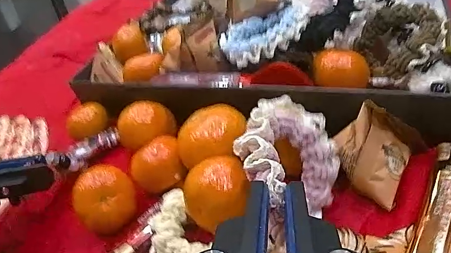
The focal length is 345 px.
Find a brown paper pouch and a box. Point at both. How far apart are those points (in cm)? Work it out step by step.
Brown paper pouch: at (375, 157), depth ≈ 16.3 cm
Box: at (426, 108), depth ≈ 17.4 cm
Gap across the image ≈ 4.0 cm
Depth gap = 17.4 − 16.3 = 1.1 cm
Straight-line distance = √(gap across the image² + depth gap²) = √(4.0² + 1.1²) = 4.1 cm
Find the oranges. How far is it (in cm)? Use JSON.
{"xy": [216, 190], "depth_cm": 15.0}
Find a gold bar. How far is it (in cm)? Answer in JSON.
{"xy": [438, 210], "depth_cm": 15.0}
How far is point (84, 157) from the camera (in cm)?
23.0
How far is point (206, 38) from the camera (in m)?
0.243
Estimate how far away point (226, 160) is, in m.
0.159
